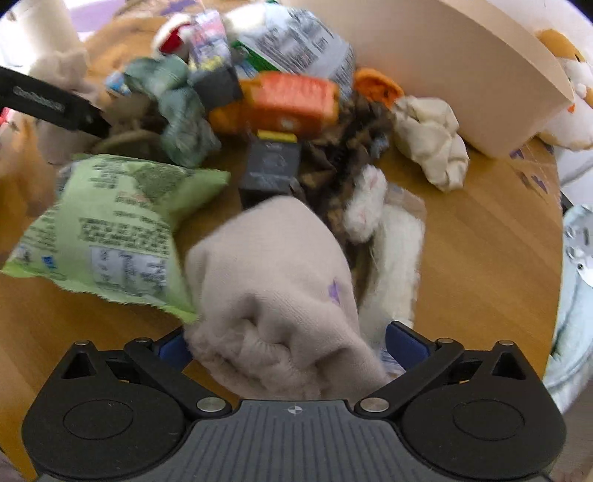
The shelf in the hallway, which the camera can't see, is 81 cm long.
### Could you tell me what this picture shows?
A gripper reaches over a wooden table cluttered with bunched-up cloths, a green packet, an orange pack, a small black box and other items, with an orange-and-white plush toy off to the side.

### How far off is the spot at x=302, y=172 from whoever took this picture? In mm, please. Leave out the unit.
151

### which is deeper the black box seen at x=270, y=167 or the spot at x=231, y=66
black box seen at x=270, y=167

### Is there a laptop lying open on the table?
No, there is no laptop on the table.

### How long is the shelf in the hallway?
The hallway shelf is 81 cm long.

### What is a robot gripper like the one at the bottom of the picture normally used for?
It is normally used for grasping, holding and moving objects.

